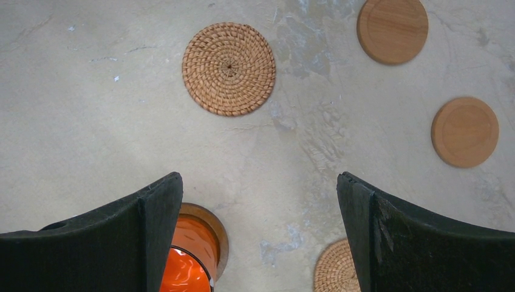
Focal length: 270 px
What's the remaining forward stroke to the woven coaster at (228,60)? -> The woven coaster at (228,60): 18.9cm.
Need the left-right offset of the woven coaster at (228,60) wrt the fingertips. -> My estimate is 3.8cm left.
